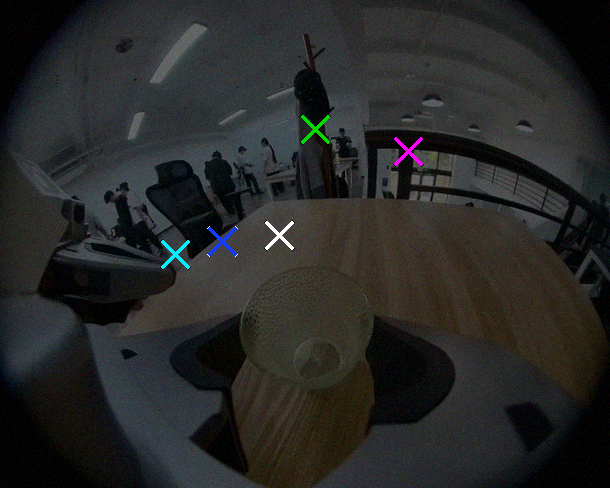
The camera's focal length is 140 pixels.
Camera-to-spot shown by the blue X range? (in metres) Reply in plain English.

Along the camera's viewing axis, the spot shown by the blue X is 0.411 m out.

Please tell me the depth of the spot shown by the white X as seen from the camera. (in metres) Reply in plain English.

From where the picture was taken, the spot shown by the white X is about 0.375 m away.

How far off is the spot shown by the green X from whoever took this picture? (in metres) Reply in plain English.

The spot shown by the green X is at a depth of 0.668 m.

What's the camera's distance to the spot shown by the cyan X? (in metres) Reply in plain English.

The distance between the lens and the spot shown by the cyan X is 2.137 m.

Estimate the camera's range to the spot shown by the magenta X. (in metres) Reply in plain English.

From the viewpoint of this photo, the spot shown by the magenta X is 0.452 m away.

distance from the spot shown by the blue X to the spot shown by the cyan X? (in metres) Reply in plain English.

The Euclidean distance from the spot shown by the blue X to the spot shown by the cyan X measures 2.785 m.

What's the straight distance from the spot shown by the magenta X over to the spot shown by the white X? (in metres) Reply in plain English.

From the spot shown by the magenta X to the spot shown by the white X it is 0.615 m.

